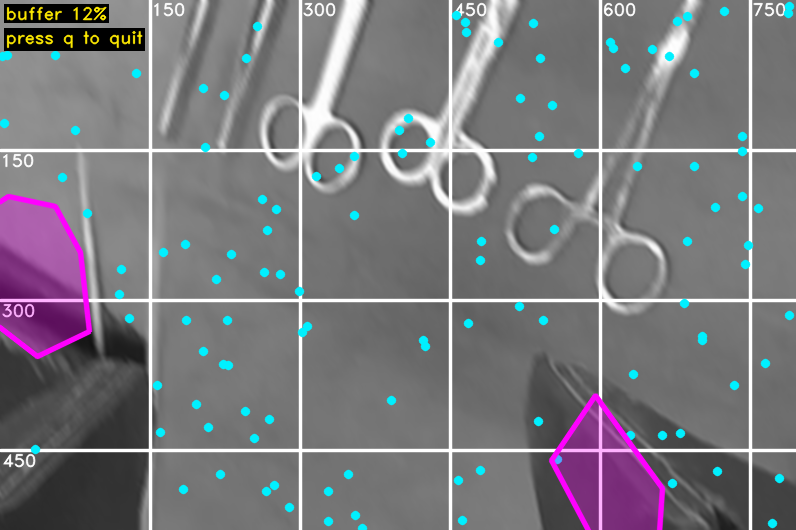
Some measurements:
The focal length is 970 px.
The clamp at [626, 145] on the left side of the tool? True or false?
false
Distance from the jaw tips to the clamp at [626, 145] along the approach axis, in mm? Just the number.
166
